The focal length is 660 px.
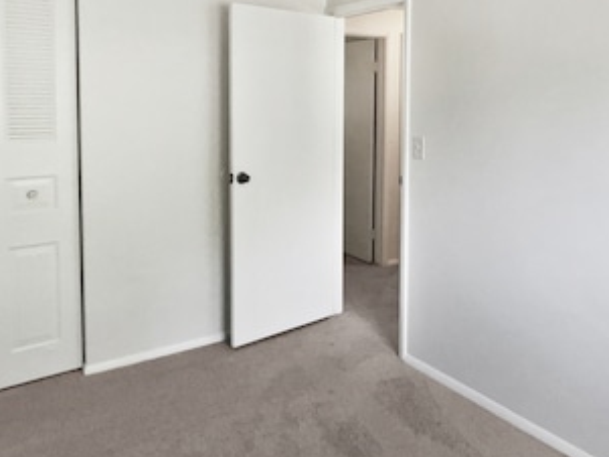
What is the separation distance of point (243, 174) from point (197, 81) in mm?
530

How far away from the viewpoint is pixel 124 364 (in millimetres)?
3452

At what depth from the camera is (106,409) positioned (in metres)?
2.96

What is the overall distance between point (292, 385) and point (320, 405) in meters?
0.26

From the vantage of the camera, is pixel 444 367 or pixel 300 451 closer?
pixel 300 451

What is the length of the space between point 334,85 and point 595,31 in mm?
1815

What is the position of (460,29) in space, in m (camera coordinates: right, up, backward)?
(0.69, 0.87, -2.90)

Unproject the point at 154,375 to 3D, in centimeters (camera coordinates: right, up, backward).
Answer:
(-74, -73, -333)

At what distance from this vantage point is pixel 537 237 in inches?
102

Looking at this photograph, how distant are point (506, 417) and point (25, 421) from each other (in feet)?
6.71

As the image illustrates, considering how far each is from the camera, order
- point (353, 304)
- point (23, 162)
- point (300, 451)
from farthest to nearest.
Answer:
point (353, 304) → point (23, 162) → point (300, 451)

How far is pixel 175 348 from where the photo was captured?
362 centimetres

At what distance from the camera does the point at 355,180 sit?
19.0ft

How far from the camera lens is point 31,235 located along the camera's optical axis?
3184 mm

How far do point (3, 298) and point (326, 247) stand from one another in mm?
1761

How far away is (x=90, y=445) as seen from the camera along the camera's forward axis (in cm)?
263

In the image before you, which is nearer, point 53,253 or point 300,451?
point 300,451

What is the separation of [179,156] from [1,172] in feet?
2.75

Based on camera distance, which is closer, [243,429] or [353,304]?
[243,429]

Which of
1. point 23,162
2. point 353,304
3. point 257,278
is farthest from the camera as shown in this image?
point 353,304

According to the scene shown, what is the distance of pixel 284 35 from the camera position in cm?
363

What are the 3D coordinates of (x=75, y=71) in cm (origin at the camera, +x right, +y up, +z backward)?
(-105, 72, -321)

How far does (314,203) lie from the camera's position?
3.90m
